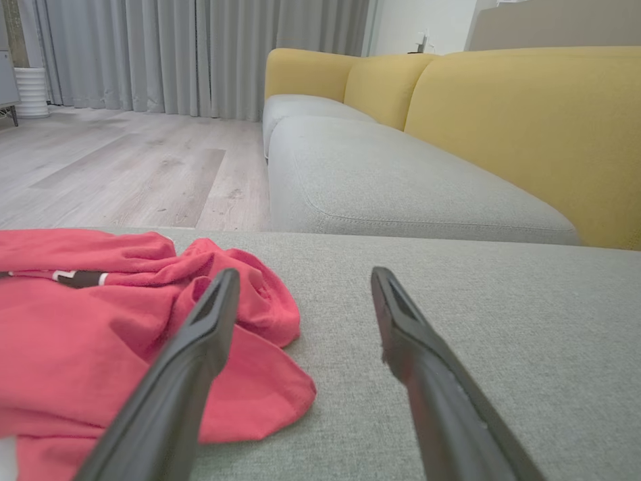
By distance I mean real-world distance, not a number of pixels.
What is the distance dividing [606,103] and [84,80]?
12.432ft

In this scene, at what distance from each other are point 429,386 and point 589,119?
0.876m

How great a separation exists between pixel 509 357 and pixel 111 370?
8.91 inches

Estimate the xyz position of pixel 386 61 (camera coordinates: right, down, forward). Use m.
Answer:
(0.359, -0.983, 1.862)

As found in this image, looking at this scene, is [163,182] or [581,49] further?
[163,182]

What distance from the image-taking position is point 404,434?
6.24 inches

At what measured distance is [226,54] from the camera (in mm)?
3112

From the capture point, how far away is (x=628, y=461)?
159 millimetres

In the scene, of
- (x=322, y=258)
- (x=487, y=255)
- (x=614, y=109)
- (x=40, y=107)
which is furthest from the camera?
(x=40, y=107)

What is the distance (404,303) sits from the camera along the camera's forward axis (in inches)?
3.54

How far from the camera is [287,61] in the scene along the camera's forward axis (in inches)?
99.43

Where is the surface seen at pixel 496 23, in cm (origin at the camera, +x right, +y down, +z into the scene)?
(76.5, -94.1, 147.0)

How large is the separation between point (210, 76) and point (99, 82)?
1.024m

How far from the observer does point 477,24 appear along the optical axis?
1.597 meters

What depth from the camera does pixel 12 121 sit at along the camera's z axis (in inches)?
88.50

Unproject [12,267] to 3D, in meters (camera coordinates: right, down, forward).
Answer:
(-0.176, 0.015, 0.174)

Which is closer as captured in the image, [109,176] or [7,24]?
[109,176]

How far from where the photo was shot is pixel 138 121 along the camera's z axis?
2.668 meters

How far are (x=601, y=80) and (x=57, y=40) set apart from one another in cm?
386.5

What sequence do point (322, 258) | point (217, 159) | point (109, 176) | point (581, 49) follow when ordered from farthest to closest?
1. point (217, 159)
2. point (109, 176)
3. point (581, 49)
4. point (322, 258)

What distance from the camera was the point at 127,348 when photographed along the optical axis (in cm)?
13.5

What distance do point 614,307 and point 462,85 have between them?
42.24 inches
